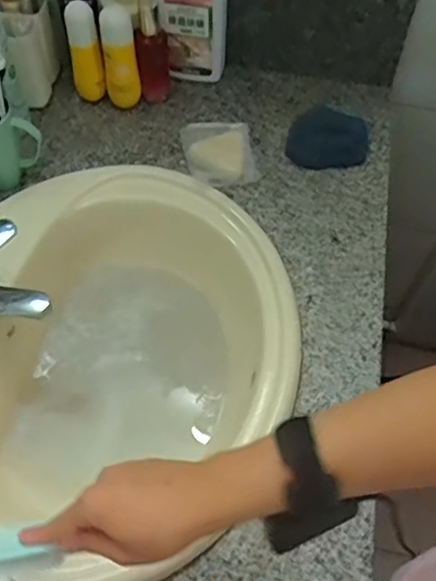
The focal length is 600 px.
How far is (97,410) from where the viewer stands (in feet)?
2.41

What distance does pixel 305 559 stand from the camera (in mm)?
572

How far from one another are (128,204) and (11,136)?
0.17 meters

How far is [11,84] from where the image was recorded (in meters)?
0.80

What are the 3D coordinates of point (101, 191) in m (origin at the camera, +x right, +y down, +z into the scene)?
(-0.154, -0.131, 0.792)

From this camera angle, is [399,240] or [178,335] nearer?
[178,335]

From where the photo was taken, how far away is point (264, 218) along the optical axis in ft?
2.58

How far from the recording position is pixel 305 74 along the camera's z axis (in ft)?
3.04

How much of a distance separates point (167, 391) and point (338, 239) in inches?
11.48

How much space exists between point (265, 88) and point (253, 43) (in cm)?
6.8

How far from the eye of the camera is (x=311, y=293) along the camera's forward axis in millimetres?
730

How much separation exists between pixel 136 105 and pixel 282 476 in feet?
2.14

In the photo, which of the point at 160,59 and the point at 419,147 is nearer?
the point at 160,59

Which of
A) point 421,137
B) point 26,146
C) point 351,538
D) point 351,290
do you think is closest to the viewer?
point 351,538

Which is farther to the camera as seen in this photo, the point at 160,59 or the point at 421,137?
the point at 421,137

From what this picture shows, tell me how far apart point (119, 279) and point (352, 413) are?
0.47 meters

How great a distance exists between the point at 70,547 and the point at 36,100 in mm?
648

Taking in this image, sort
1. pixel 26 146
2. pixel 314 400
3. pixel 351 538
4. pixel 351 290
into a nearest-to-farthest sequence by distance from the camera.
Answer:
pixel 351 538, pixel 314 400, pixel 351 290, pixel 26 146

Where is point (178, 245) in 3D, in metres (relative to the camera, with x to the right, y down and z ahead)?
(-0.052, -0.058, 0.783)

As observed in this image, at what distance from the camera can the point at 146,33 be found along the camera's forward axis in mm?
812

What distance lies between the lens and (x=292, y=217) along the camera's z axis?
0.79 metres

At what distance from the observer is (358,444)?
376 millimetres

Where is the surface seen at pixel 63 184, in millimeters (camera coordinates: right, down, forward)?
(-203, -139, 787)
